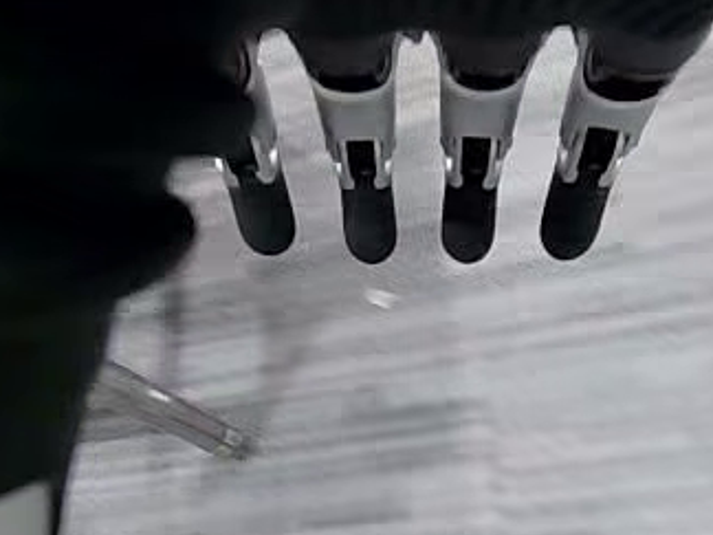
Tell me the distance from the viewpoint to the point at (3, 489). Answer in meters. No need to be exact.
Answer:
0.06 meters
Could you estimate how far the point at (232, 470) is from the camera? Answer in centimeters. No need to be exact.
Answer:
65 centimeters
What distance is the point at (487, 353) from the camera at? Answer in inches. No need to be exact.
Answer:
24 inches
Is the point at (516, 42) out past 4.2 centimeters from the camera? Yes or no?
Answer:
yes
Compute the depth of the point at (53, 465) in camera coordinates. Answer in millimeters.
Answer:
68 millimeters
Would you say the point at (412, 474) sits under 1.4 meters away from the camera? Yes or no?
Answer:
yes
